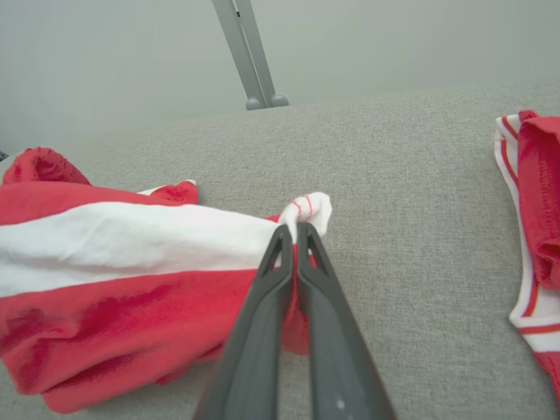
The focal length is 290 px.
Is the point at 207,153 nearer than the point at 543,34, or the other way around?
the point at 207,153

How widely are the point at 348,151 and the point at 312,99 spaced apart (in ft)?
1.567

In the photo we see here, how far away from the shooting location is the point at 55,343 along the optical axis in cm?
14.2

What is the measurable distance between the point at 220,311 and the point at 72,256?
0.070m

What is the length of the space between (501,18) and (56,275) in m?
0.729

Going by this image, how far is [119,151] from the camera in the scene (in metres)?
0.388

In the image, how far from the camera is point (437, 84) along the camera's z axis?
0.603 meters

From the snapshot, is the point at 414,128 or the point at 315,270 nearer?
the point at 315,270

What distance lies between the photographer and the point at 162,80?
28.73 inches

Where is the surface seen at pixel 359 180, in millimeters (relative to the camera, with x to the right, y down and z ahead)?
(65, -23, 230)

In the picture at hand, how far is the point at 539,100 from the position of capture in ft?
0.841

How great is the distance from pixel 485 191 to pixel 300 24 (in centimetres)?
53.5

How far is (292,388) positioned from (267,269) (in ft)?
0.318

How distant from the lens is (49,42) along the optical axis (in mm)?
706

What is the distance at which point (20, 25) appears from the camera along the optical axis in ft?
2.255

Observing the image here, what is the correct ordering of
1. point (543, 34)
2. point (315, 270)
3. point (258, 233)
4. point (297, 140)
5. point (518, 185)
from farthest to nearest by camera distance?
1. point (543, 34)
2. point (297, 140)
3. point (518, 185)
4. point (258, 233)
5. point (315, 270)

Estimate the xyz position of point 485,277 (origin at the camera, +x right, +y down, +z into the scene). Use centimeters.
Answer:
(11.5, 3.8, 15.7)

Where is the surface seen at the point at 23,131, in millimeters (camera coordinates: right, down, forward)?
(-868, -266, 962)

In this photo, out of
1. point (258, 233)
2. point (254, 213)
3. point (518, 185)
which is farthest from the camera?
point (254, 213)

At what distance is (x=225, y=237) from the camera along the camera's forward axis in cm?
12.3

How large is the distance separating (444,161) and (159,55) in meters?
0.702

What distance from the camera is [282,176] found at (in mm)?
257

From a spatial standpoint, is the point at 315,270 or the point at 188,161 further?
the point at 188,161
